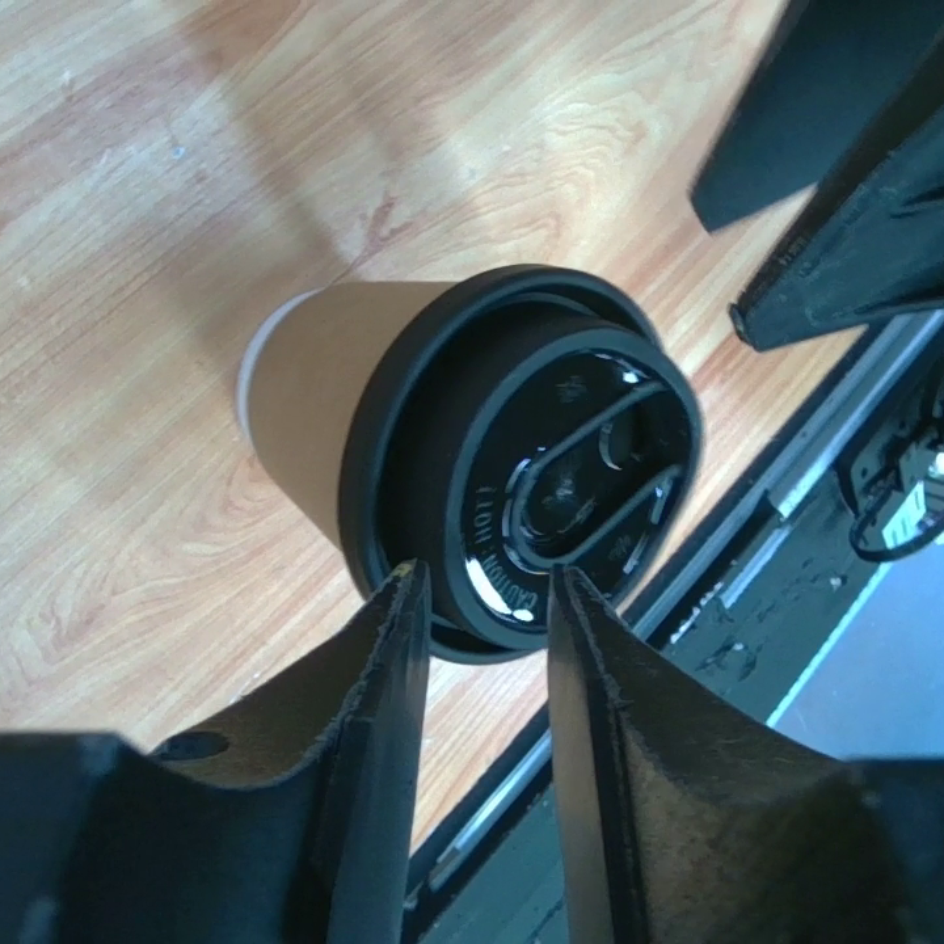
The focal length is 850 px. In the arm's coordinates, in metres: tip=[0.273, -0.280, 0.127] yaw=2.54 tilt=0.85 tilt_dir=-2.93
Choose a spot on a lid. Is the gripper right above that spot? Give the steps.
Lid: pixel (523, 468)
Going straight down, the gripper lands at: (324, 499)
Error right in the picture ≈ 0.018 m
Error up in the picture ≈ 0.016 m
Picture right, in the arm's axes = (cos(yaw), sin(yaw)) = (cos(2.54), sin(2.54)) = (-0.824, 0.566)
Picture up, in the arm's axes = (-sin(yaw), cos(yaw)) = (-0.566, -0.824)
Move = error right × picture right + error up × picture up = 0.018 × (-0.824, 0.566) + 0.016 × (-0.566, -0.824) = (-0.024, -0.003) m
Target = tip + move = (0.273, -0.280) + (-0.024, -0.003) = (0.249, -0.283) m
Distance to move = √((-0.024)² + (-0.003)²) = 0.024 m
Lined up (within 0.02 m)? 0.024 ≥ 0.02, so no
